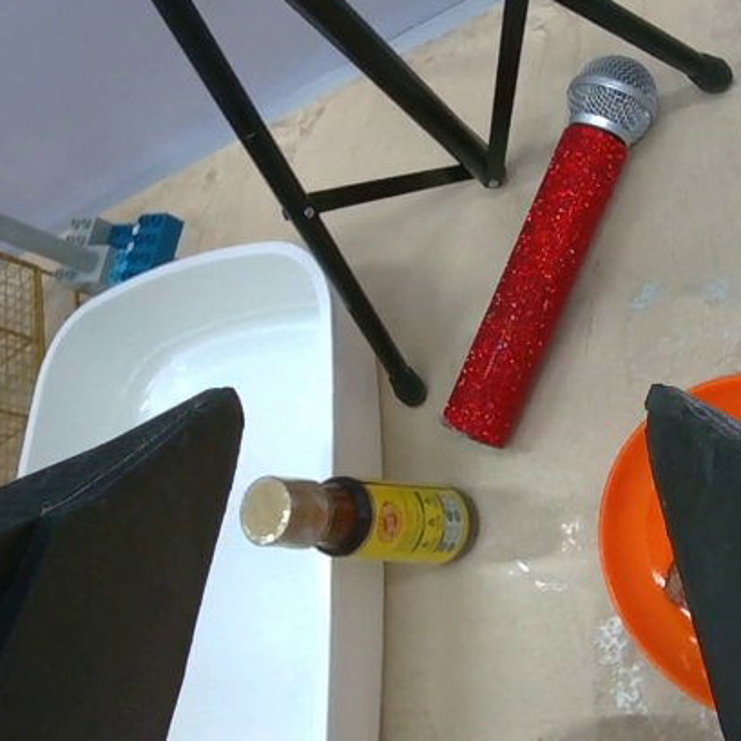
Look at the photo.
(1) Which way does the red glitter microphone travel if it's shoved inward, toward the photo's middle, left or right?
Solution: left
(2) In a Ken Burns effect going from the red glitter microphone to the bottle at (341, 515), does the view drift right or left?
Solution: left
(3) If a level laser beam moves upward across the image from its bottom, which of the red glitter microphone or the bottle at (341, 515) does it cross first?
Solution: the bottle
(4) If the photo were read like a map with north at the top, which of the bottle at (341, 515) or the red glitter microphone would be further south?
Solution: the bottle
